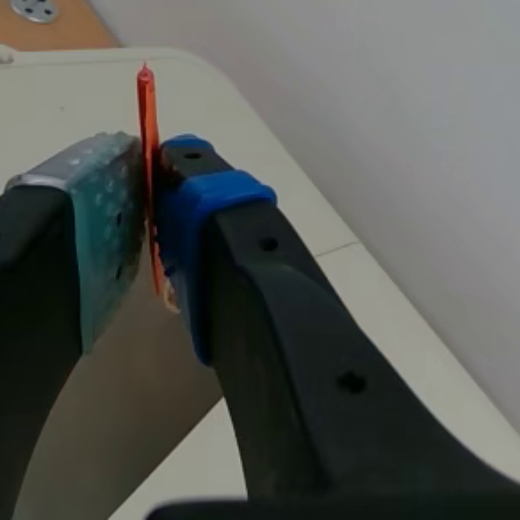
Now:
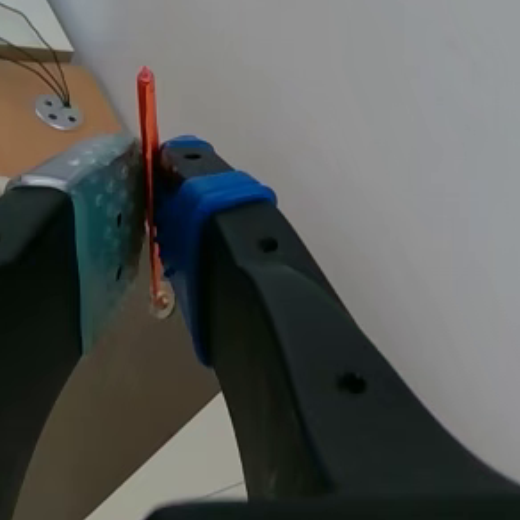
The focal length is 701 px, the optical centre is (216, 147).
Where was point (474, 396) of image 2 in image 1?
[445, 214]
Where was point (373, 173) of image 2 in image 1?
[341, 25]
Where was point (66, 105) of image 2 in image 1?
[41, 0]
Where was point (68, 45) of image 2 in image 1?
out of view
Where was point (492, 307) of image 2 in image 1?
[457, 131]
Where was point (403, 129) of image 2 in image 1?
out of view
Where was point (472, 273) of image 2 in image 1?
[438, 103]
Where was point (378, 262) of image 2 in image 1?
[351, 108]
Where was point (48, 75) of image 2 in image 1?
out of view
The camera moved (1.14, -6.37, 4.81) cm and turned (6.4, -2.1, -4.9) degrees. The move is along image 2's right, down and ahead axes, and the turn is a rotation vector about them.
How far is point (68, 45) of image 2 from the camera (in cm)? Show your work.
Same point in image 1: out of view, so can't triangulate
Depth by eye ~ 116.2 cm
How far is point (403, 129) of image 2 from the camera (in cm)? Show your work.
Same point in image 1: out of view, so can't triangulate
Depth by eye ~ 70.7 cm
